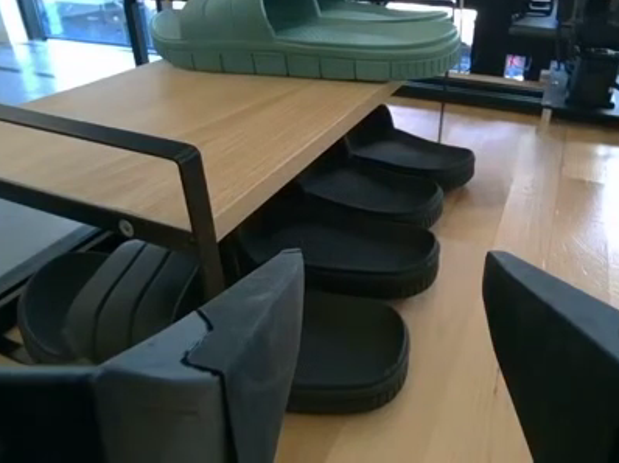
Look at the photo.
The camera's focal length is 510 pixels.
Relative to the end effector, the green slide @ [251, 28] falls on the left.
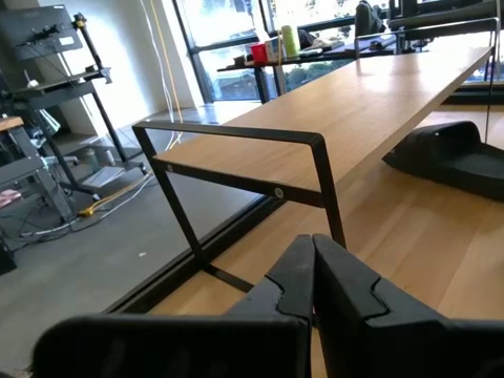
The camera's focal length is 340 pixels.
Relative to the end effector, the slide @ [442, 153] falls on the right.
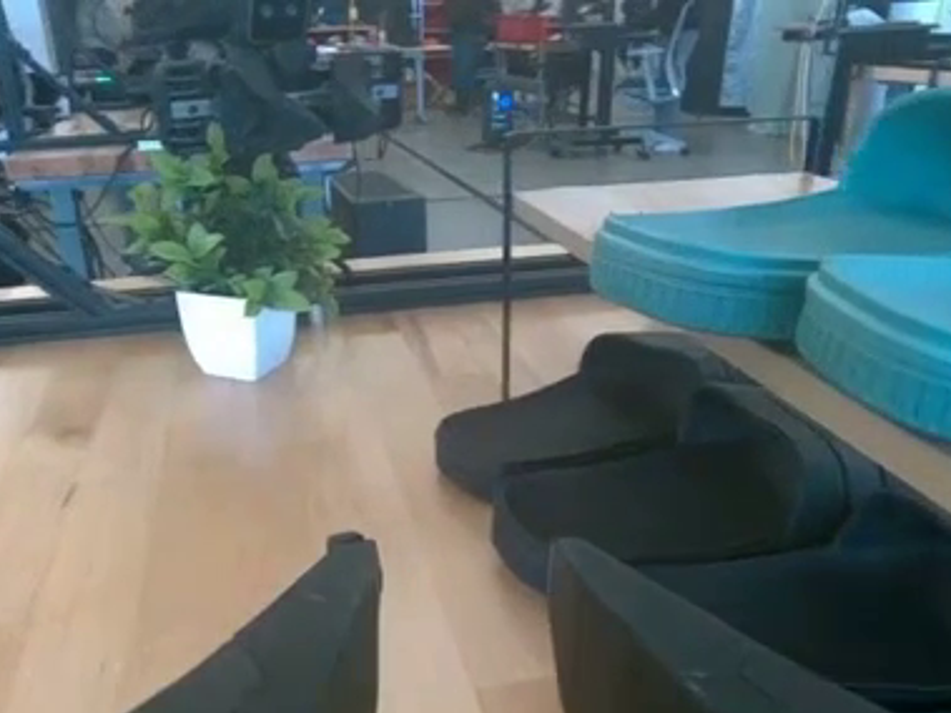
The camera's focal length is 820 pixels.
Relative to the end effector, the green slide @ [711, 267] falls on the right.
